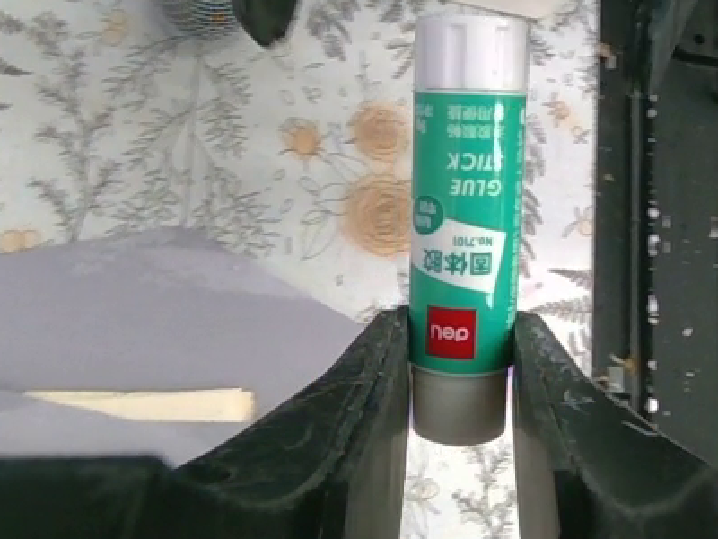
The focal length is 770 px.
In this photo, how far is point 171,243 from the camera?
0.362 m

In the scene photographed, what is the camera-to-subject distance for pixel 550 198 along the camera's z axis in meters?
0.388

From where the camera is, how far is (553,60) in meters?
0.402

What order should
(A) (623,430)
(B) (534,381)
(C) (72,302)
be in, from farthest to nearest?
(C) (72,302) > (B) (534,381) > (A) (623,430)

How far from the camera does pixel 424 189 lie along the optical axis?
128 millimetres

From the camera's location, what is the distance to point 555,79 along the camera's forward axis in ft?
1.314

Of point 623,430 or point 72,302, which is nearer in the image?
point 623,430

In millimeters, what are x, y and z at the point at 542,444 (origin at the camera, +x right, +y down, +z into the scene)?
(22, 21, 91)

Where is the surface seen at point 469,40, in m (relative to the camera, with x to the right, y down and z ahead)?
(0.018, -0.036, 0.119)

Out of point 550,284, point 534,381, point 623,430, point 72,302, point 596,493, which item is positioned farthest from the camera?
point 550,284

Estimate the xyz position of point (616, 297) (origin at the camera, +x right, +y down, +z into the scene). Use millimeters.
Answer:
(134, 15, 387)

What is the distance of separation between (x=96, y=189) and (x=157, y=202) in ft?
0.087

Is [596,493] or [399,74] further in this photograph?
[399,74]

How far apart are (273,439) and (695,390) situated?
1.125 ft

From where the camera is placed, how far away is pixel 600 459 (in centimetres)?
7.6

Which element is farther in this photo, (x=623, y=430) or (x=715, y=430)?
(x=715, y=430)

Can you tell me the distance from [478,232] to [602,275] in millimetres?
283

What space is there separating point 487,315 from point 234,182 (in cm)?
25.9

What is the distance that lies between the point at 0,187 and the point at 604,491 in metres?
0.349

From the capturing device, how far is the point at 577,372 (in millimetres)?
107

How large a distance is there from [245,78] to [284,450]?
1.052ft

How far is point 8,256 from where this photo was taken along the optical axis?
35.5 cm

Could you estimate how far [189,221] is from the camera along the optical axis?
367 millimetres
